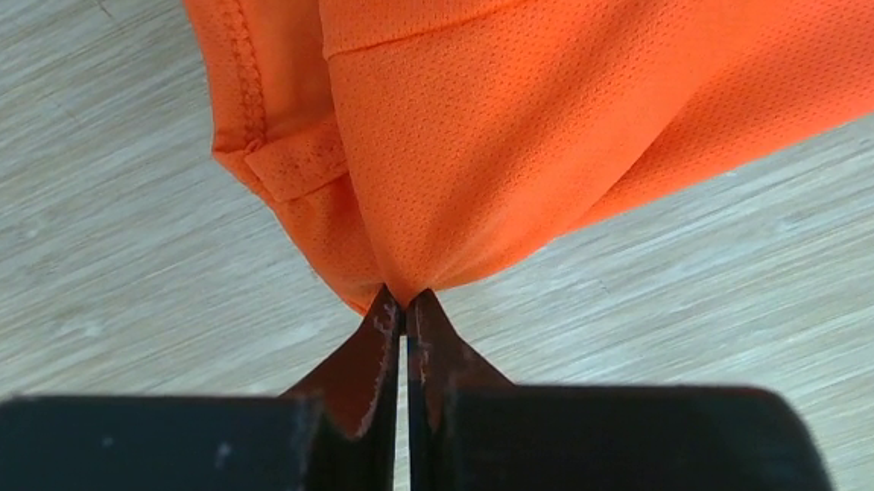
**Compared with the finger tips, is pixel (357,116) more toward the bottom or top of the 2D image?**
Pixel (357,116) is closer to the top edge than the finger tips.

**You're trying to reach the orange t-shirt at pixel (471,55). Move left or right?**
I'm going with right.

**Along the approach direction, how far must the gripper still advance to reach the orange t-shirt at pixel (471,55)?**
That'd be 2.0 cm.

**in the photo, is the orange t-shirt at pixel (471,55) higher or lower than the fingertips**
The orange t-shirt at pixel (471,55) is higher in the photo.

